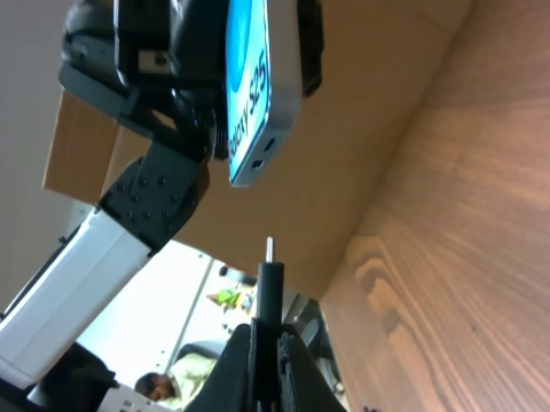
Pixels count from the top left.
Operator: Now find how far the surface at 32,208 is from the surface at 115,270. (Unit: centimeters)
Robot: 301.6 centimetres.
Operator: Now find how far the surface at 453,169 is from the surface at 334,176. (Unit: centimeters)
Robot: 30.2 centimetres.
Operator: Now find how far the surface at 256,152 is from the surface at 108,211. (Unit: centimeters)
Robot: 21.0 centimetres.
Operator: what depth is the surface at 236,204 at
(Unit: centimeters)
Robot: 86.7 centimetres.
Operator: Is the surface at 256,152 more distant from the camera than 20 centimetres? Yes or no?
Robot: No.
